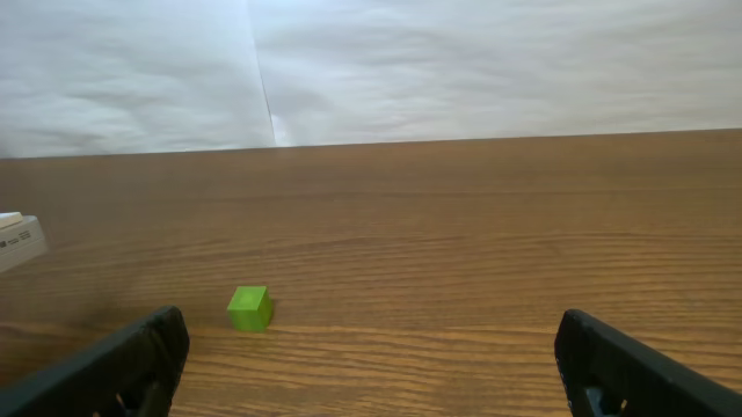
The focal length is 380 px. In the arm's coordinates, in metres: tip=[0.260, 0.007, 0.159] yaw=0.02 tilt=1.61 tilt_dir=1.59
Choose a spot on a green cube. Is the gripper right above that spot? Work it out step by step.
Green cube: pixel (249, 309)
Going straight down, the gripper lands: below the picture
Error right in the picture ≈ -0.121 m
Error up in the picture ≈ 0.143 m
Picture right, in the arm's axes = (cos(yaw), sin(yaw)) = (cos(0.02), sin(0.02)) = (1.000, 0.020)
Picture up, in the arm's axes = (-sin(yaw), cos(yaw)) = (-0.020, 1.000)
Move = error right × picture right + error up × picture up = -0.121 × (1.000, 0.020) + 0.143 × (-0.020, 1.000) = (-0.124, 0.141) m
Target = tip + move = (0.260, 0.007) + (-0.124, 0.141) = (0.136, 0.148) m
Distance to move = √((-0.124)² + 0.141²) = 0.188 m
Lined up (within 0.02 m)? 0.188 ≥ 0.02, so no
